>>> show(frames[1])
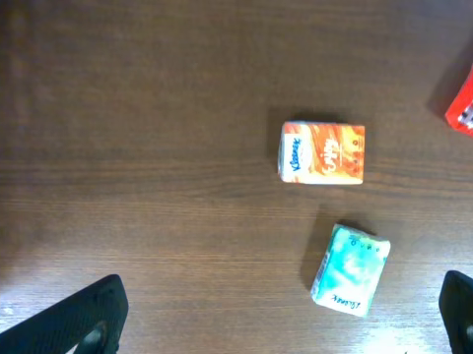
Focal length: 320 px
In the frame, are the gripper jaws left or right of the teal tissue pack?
Left
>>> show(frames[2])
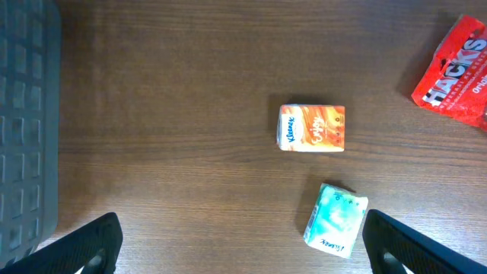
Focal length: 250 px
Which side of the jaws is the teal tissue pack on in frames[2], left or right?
Right
